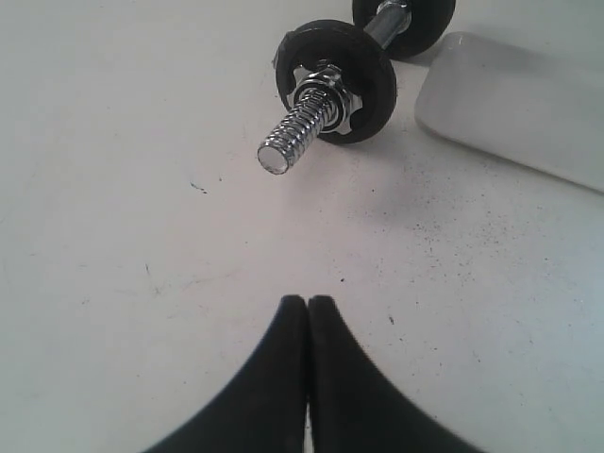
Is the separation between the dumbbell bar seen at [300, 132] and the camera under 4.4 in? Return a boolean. false
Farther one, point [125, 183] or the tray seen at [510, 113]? the tray seen at [510, 113]
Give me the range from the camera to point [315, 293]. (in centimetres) 25.9 cm
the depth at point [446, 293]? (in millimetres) 267 mm
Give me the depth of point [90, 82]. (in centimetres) 36.9 cm
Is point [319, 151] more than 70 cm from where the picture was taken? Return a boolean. false
